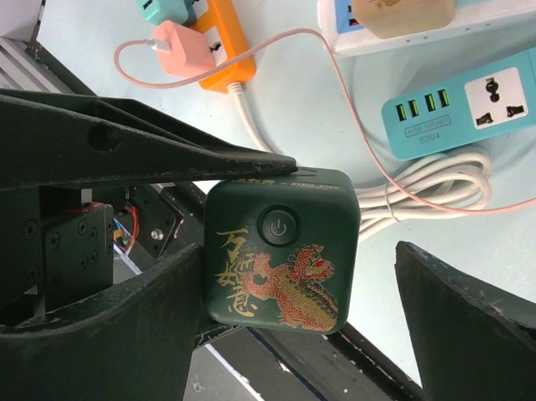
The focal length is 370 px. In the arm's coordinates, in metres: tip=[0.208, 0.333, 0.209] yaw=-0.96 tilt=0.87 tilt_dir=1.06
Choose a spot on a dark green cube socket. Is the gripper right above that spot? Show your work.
Dark green cube socket: pixel (281, 257)
Spot straight below the gripper: (300, 250)
Gap right in the picture ≈ 0.003 m
Gap up in the picture ≈ 0.002 m
Picture right, in the arm's axes = (cos(yaw), sin(yaw)) = (cos(-0.96), sin(-0.96)) = (0.574, -0.819)
Picture up, in the arm's axes = (-sin(yaw), cos(yaw)) = (0.819, 0.574)
Move = gap right · picture right + gap up · picture up = 0.003 · (0.574, -0.819) + 0.002 · (0.819, 0.574) = (0.003, -0.001) m
New position = tip + move = (0.208, 0.333) + (0.003, -0.001) = (0.211, 0.332) m
Length of the move = √(0.003² + (-0.001)²) = 0.003 m
Lined up (within 0.02 m)? 0.003 < 0.02, so yes
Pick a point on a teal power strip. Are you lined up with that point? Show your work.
Teal power strip: pixel (520, 86)
Spot straight below the gripper: (300, 250)
Gap right in the picture ≈ 0.080 m
Gap up in the picture ≈ 0.085 m
Picture right, in the arm's axes = (cos(yaw), sin(yaw)) = (cos(-0.96), sin(-0.96)) = (0.574, -0.819)
Picture up, in the arm's axes = (-sin(yaw), cos(yaw)) = (0.819, 0.574)
Move = gap right · picture right + gap up · picture up = 0.080 · (0.574, -0.819) + 0.085 · (0.819, 0.574) = (0.116, -0.017) m
New position = tip + move = (0.208, 0.333) + (0.116, -0.017) = (0.324, 0.316) m
Length of the move = √(0.116² + (-0.017)²) = 0.117 m
Lined up (within 0.02 m)? 0.117 ≥ 0.02, so no
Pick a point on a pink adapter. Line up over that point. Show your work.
Pink adapter: pixel (179, 47)
Spot straight below the gripper: (300, 250)
Gap right in the picture ≈ -0.172 m
Gap up in the picture ≈ 0.130 m
Picture right, in the arm's axes = (cos(yaw), sin(yaw)) = (cos(-0.96), sin(-0.96)) = (0.574, -0.819)
Picture up, in the arm's axes = (-sin(yaw), cos(yaw)) = (0.819, 0.574)
Move = gap right · picture right + gap up · picture up = -0.172 · (0.574, -0.819) + 0.130 · (0.819, 0.574) = (0.008, 0.215) m
New position = tip + move = (0.208, 0.333) + (0.008, 0.215) = (0.216, 0.548) m
Length of the move = √(0.008² + 0.215²) = 0.215 m
Already lined up (within 0.02 m)? 0.215 ≥ 0.02, so no
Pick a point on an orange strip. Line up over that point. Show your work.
Orange strip: pixel (222, 52)
Spot straight below the gripper: (300, 250)
Gap right in the picture ≈ -0.159 m
Gap up in the picture ≈ 0.136 m
Picture right, in the arm's axes = (cos(yaw), sin(yaw)) = (cos(-0.96), sin(-0.96)) = (0.574, -0.819)
Picture up, in the arm's axes = (-sin(yaw), cos(yaw)) = (0.819, 0.574)
Move = gap right · picture right + gap up · picture up = -0.159 · (0.574, -0.819) + 0.136 · (0.819, 0.574) = (0.020, 0.208) m
New position = tip + move = (0.208, 0.333) + (0.020, 0.208) = (0.228, 0.541) m
Length of the move = √(0.020² + 0.208²) = 0.209 m
Already lined up (within 0.02 m)? 0.209 ≥ 0.02, so no
